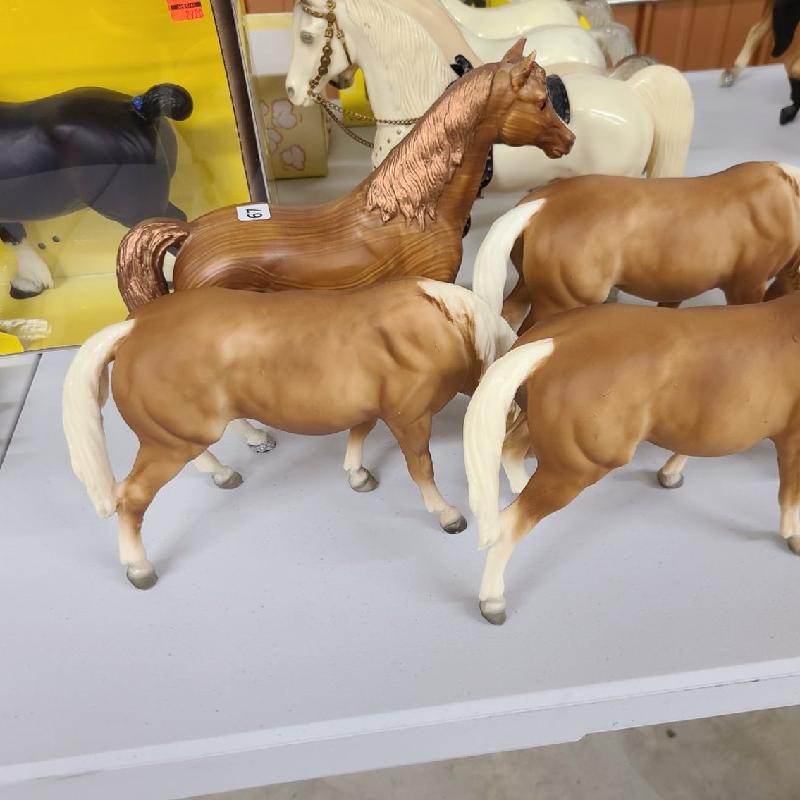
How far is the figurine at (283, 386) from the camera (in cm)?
42.6
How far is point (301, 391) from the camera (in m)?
0.384
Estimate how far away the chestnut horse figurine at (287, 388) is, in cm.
42.6
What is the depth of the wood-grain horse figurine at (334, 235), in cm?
47.2
